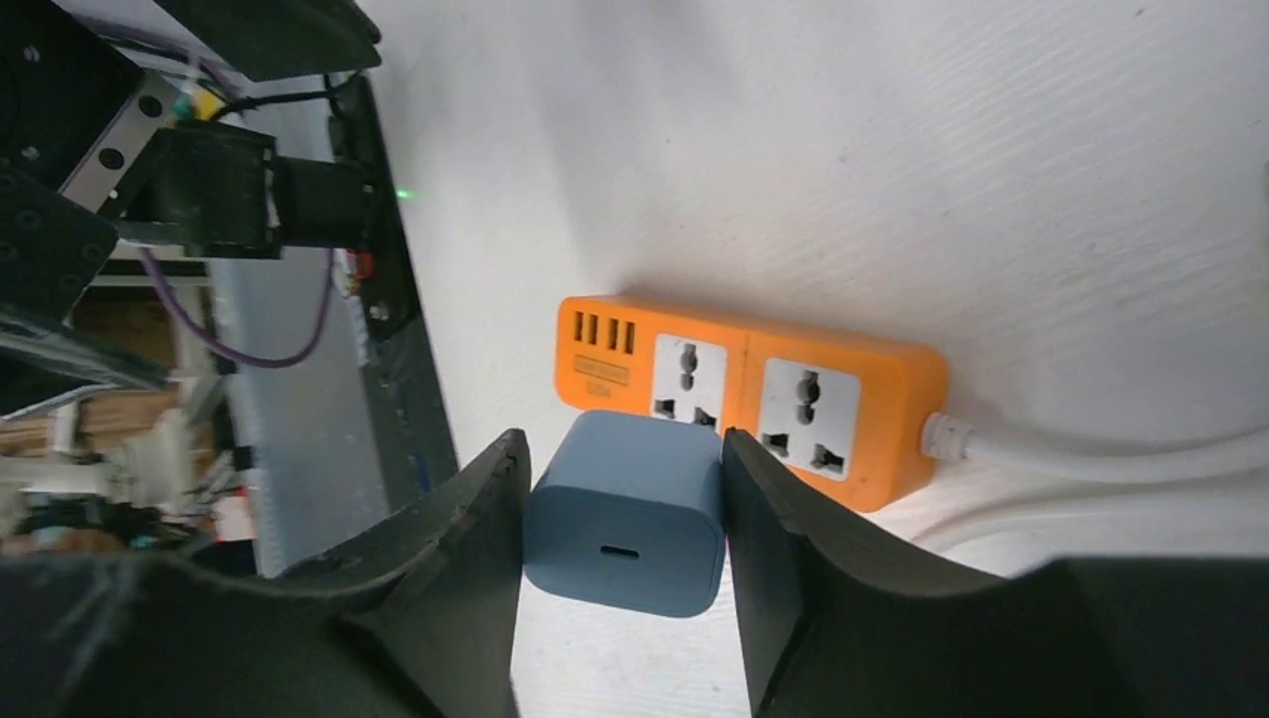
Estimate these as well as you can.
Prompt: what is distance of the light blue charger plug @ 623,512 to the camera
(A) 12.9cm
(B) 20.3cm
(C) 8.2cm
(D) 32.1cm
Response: A

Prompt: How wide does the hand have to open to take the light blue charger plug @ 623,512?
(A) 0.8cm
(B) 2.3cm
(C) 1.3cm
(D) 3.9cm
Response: D

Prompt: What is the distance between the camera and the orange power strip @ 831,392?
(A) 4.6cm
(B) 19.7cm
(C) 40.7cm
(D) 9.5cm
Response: B

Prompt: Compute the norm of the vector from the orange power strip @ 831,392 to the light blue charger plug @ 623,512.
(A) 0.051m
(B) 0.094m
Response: B

